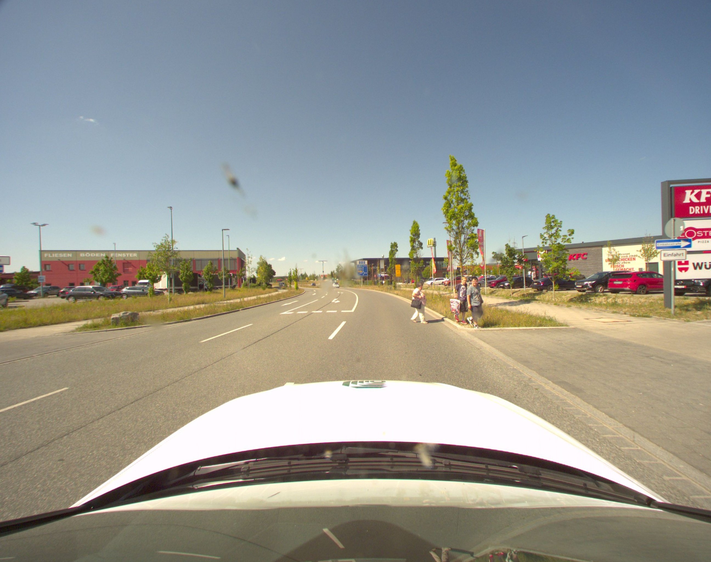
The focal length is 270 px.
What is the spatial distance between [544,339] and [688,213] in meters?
8.31

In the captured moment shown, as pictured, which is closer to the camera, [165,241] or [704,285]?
[704,285]

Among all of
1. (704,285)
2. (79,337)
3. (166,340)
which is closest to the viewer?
(166,340)

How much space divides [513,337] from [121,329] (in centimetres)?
1356

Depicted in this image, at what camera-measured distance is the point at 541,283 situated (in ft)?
85.5

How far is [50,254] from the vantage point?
67.9m

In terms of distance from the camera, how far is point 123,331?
32.9ft

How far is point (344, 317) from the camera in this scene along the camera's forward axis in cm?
1123

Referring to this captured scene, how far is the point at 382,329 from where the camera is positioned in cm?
825

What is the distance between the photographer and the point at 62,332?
32.6 feet

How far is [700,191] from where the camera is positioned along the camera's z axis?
913 cm

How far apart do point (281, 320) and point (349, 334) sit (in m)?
4.25

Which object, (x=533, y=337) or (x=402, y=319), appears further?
(x=402, y=319)

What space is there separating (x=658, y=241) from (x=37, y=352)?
17949 mm

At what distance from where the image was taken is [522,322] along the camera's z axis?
8.19 m

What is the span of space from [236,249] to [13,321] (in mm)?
69112

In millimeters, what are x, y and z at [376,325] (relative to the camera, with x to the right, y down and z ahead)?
(535, 1538, 9110)

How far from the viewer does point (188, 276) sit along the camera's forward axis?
109 feet

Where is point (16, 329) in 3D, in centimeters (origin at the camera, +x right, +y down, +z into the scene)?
(-1377, 199, 1065)

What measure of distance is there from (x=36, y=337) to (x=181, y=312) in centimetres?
553

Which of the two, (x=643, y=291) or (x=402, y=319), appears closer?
(x=402, y=319)

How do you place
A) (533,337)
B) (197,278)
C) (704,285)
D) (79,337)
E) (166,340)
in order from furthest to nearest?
(197,278) → (704,285) → (79,337) → (166,340) → (533,337)

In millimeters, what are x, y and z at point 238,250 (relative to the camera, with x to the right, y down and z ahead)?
(-35245, -8307, 76796)
